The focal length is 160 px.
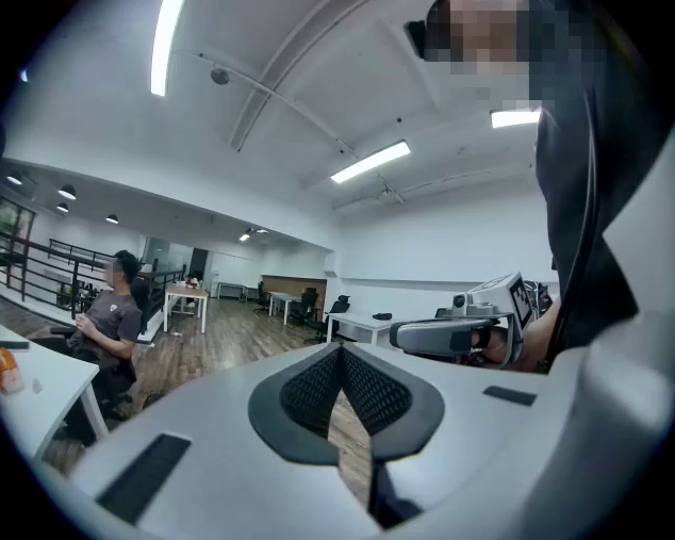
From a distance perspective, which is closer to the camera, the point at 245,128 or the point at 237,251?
the point at 245,128

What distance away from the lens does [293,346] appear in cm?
289.0

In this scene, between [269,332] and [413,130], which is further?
[269,332]

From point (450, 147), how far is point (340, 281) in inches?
138.55

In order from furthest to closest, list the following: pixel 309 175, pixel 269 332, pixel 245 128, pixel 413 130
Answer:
pixel 269 332 > pixel 309 175 > pixel 245 128 > pixel 413 130

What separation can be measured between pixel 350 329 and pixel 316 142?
3852 millimetres

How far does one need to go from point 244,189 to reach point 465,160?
3678mm

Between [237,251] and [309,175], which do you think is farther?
[237,251]

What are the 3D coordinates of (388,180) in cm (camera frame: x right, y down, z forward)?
(93.9, -166.4, 268.1)

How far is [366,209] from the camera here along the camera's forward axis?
12.179 ft

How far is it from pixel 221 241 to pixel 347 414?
6.774m

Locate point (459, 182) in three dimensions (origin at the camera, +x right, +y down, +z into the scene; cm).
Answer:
(209.1, -149.3, 215.4)

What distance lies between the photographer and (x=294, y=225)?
3170mm

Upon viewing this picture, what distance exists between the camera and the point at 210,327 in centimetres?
282.7

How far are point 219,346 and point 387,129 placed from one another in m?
4.141

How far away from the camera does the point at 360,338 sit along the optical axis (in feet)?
11.387

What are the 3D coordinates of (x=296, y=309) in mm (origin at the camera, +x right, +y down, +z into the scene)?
(-1233, 1190, 4692)

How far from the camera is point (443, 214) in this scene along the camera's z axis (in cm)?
249.1

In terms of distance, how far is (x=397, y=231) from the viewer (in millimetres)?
3108

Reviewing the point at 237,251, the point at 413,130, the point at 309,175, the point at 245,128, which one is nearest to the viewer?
the point at 413,130

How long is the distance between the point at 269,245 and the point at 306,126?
5.033 meters

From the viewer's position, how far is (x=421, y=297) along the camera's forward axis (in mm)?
2712

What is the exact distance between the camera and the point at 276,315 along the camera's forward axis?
17.241 feet
